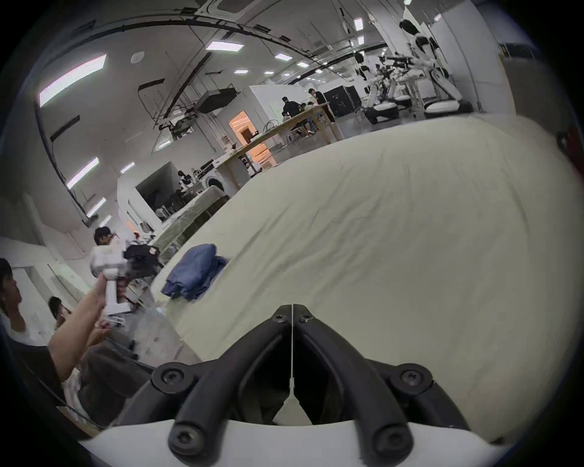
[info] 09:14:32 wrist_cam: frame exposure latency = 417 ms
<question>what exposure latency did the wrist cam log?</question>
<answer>the wrist cam logged a frame exposure latency of 417 ms.</answer>
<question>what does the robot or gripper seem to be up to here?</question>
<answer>it looks like it's set up to handle or fold the folded-up fabric on the covered table.</answer>
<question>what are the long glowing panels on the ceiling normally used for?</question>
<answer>lighting up the room</answer>
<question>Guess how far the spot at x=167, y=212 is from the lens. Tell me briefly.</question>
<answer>About 221.1 inches from the camera.</answer>
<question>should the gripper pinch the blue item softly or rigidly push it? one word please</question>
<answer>softly</answer>
